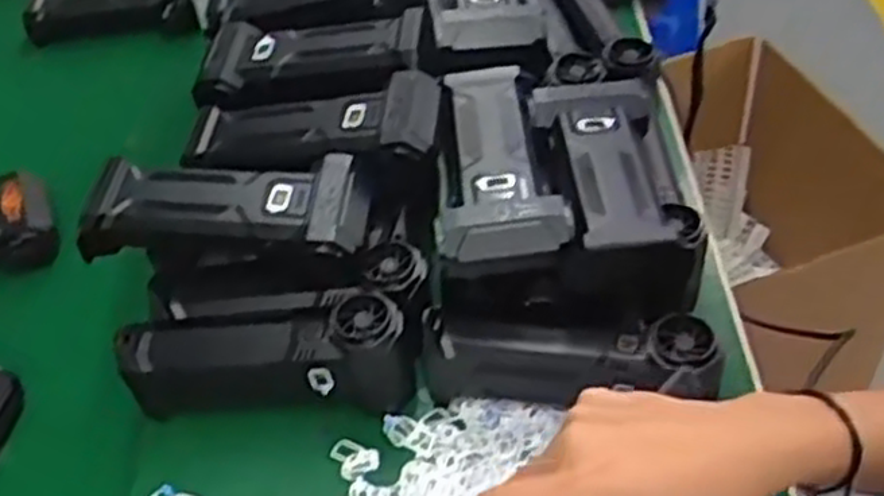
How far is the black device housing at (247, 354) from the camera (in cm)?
52.7
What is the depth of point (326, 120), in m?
0.545
